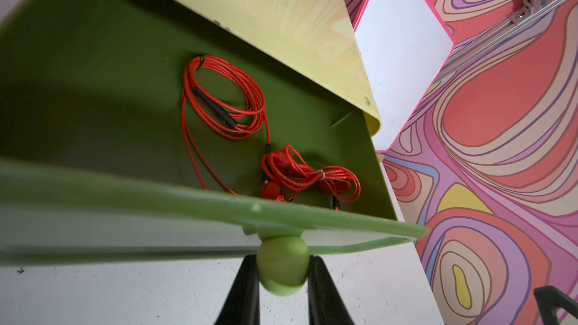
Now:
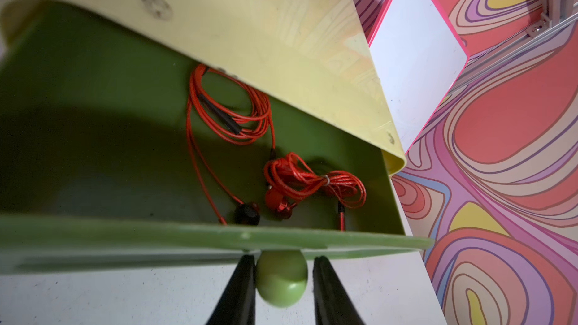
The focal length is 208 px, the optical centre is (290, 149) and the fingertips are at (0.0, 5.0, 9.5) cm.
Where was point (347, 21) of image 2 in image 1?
[338, 8]
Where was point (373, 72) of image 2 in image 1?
[360, 58]
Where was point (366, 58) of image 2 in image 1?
[351, 41]
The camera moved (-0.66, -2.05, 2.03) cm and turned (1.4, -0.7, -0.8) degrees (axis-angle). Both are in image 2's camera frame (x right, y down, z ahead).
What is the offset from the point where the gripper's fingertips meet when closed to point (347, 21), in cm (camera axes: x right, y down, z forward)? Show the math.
Same point in image 1: (338, 8)
Lens distortion: small
With the camera's turn undone = (338, 8) rotated by (-1.4, 0.7, 0.8) degrees = (342, 16)
Shift in x = 342 - 347 = -5 px, too small to triangulate
Depth: about 17.8 cm
Right of the camera: about 4.9 cm
Down from the camera: about -10.3 cm
From the fingertips = (right, down, depth) - fingertips = (4.9, -10.3, 17.8) - (0.0, 5.0, 9.5) = (4.9, -15.3, 8.3) cm
Would the fingertips close on that exact spot? no
